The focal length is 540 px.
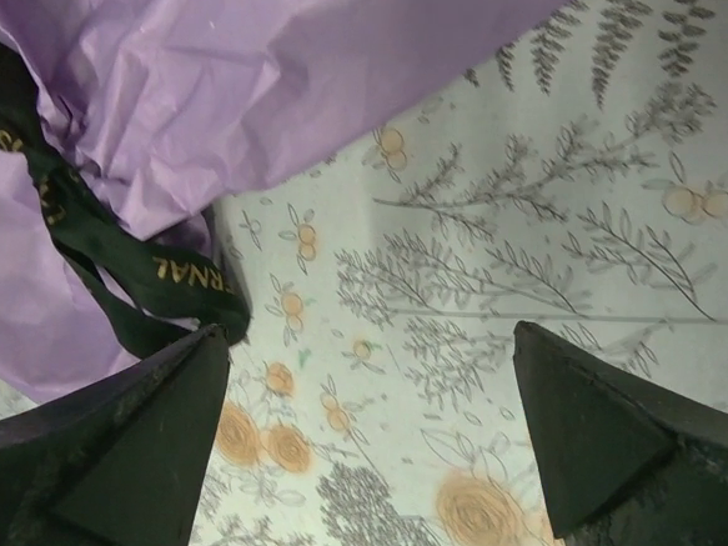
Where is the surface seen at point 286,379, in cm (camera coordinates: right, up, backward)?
(-4.0, -5.4, -27.7)

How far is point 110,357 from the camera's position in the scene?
0.958 ft

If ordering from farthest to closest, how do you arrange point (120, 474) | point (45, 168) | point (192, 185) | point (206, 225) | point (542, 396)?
point (206, 225), point (45, 168), point (192, 185), point (542, 396), point (120, 474)

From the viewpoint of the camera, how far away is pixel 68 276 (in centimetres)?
30.3

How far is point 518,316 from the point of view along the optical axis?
203mm

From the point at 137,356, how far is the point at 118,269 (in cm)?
5.0

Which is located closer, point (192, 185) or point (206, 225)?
point (192, 185)

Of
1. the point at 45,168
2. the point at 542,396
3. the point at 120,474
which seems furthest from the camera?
the point at 45,168

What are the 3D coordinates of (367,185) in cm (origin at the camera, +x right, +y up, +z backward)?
(0.2, 3.7, -22.6)

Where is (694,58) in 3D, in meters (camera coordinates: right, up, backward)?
(0.098, 0.064, -0.156)

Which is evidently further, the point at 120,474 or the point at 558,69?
the point at 558,69

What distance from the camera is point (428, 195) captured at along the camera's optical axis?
21.2 centimetres

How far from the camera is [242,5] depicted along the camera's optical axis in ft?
0.520

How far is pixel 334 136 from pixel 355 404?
129mm

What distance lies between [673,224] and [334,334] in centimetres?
14.8

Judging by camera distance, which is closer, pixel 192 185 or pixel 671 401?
pixel 671 401

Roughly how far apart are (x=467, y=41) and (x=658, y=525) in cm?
14.9

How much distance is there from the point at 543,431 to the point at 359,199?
0.435 feet

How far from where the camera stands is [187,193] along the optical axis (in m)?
0.213

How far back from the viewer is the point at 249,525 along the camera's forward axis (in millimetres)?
321

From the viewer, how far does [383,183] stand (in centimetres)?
22.2

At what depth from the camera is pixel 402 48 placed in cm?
16.4

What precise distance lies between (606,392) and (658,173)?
0.105m
